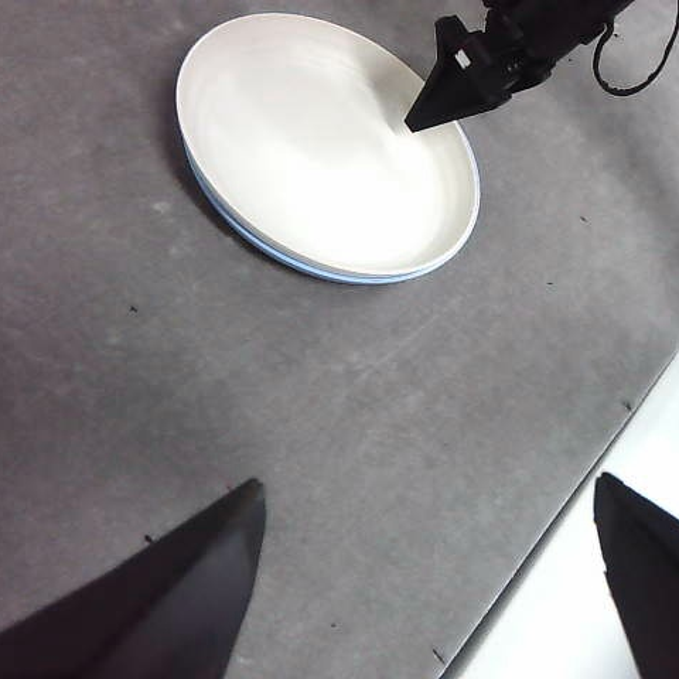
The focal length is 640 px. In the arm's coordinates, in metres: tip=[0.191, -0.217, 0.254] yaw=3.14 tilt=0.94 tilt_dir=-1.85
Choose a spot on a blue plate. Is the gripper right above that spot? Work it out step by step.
Blue plate: pixel (273, 252)
Where the gripper would land: (265, 634)
Offset right in the picture ≈ -0.024 m
Offset up in the picture ≈ 0.204 m
Picture right, in the arm's axes = (cos(yaw), sin(yaw)) = (cos(3.14), sin(3.14)) = (-1.000, 0.002)
Picture up, in the arm's axes = (-sin(yaw), cos(yaw)) = (-0.002, -1.000)
Move = offset right × picture right + offset up × picture up = -0.024 × (-1.000, 0.002) + 0.204 × (-0.002, -1.000) = (0.024, -0.204) m
New position = tip + move = (0.191, -0.217) + (0.024, -0.204) = (0.215, -0.421) m
Length of the move = √(0.024² + (-0.204)²) = 0.205 m
Lined up (within 0.02 m)? 0.205 ≥ 0.02, so no
